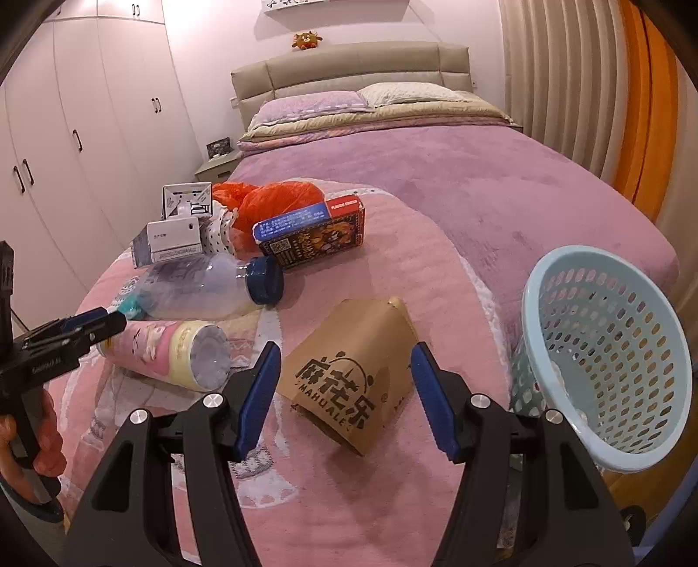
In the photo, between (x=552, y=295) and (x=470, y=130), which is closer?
(x=552, y=295)

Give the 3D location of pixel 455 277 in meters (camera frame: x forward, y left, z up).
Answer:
(0.213, -0.090, 0.006)

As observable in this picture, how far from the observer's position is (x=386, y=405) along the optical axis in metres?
0.138

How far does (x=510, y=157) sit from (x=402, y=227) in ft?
3.278

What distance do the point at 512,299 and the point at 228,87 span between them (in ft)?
7.832

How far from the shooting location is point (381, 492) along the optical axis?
4.65 inches

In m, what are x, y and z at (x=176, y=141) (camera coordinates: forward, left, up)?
(1.543, 1.320, 1.094)

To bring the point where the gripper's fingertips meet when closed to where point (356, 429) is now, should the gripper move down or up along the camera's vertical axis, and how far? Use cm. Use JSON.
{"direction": "down", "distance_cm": 3.7}

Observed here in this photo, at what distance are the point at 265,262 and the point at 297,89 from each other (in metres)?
1.966

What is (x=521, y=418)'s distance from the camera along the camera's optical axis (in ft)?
0.224

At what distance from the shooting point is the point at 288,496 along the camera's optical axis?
12.2 centimetres

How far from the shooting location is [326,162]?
3.309 ft

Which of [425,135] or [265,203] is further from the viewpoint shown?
[425,135]

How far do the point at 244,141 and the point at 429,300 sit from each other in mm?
1523

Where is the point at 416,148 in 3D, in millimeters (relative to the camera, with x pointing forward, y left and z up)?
(1020, -293, 579)

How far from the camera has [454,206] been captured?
0.641m

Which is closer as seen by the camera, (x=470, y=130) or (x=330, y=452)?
(x=330, y=452)

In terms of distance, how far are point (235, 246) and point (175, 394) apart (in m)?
0.147

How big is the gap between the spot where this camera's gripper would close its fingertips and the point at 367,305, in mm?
43

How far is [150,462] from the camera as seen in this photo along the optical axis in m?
0.046

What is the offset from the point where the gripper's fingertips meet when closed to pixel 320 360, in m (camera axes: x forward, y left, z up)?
(0.012, 0.016, -0.005)

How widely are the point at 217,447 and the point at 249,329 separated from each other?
0.160m

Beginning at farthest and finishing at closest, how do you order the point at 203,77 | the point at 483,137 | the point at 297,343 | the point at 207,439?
the point at 203,77
the point at 483,137
the point at 297,343
the point at 207,439

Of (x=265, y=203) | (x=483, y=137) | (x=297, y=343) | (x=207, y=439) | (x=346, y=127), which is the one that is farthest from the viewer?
(x=346, y=127)

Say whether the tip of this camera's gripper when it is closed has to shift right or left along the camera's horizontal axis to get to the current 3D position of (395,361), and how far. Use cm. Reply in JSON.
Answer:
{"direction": "right", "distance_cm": 2.5}

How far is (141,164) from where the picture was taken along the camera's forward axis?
1.154 meters

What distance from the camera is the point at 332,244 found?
9.58 inches
